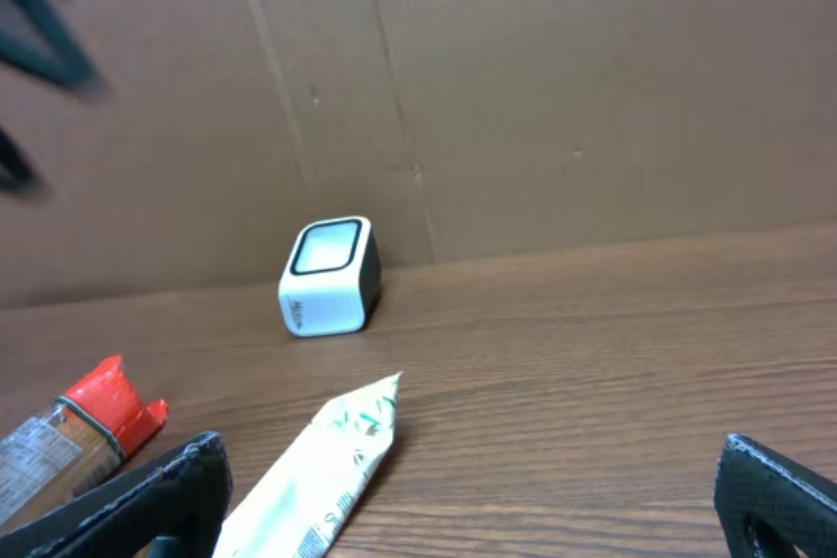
To center on the cream-coloured plastic tube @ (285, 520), the arm must translate left.
In the pointing direction, the distance still to close between the jaws and the cream-coloured plastic tube is 13 cm.
To point right at the cream-coloured plastic tube, the image-frame shift for the gripper is down.
